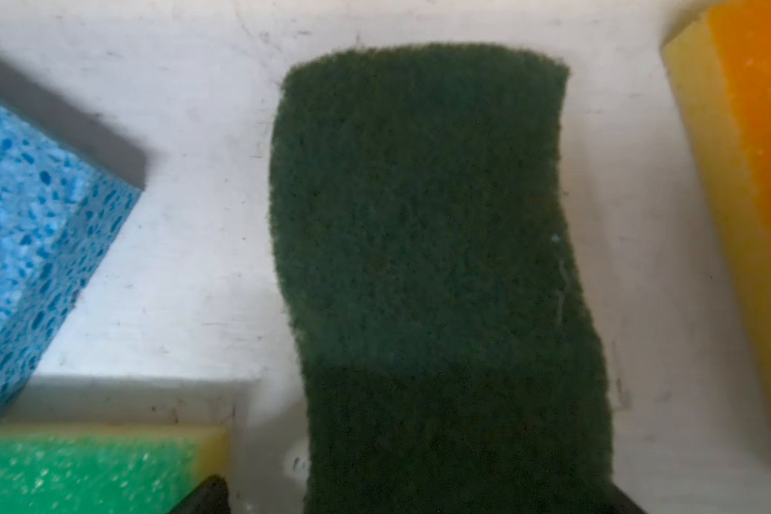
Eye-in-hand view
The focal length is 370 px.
> From the camera's view, which way, right or left, would the gripper need to slide to meet the slanted blue sponge near x=1, y=216?
left
> From the camera's view, would pushing the dark-green sponge near x=450, y=352 on its left side make it slide toward the slanted blue sponge near x=1, y=216?
no
> Going to the dark-green sponge near x=450, y=352 after the bright green sponge near x=24, y=504, would the gripper head left or right?
right
> If someone viewed this photo upside down, would the bright green sponge near x=24, y=504 look higher than the slanted blue sponge near x=1, y=216 to them?
yes
> If you covered the half of the photo that doesn't show the bright green sponge near x=24, y=504, which half would stay visible, right or left?
left
